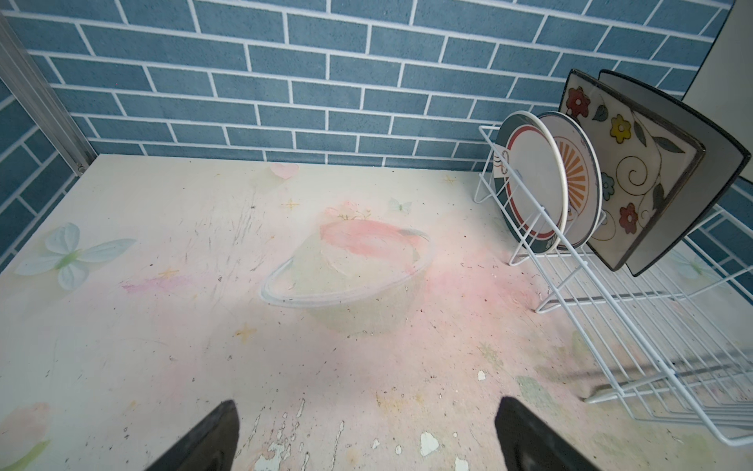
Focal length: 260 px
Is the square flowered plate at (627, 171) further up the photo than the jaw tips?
Yes.
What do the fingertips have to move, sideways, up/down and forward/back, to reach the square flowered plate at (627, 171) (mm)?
327 mm right, 23 mm up and 276 mm forward in the gripper frame.
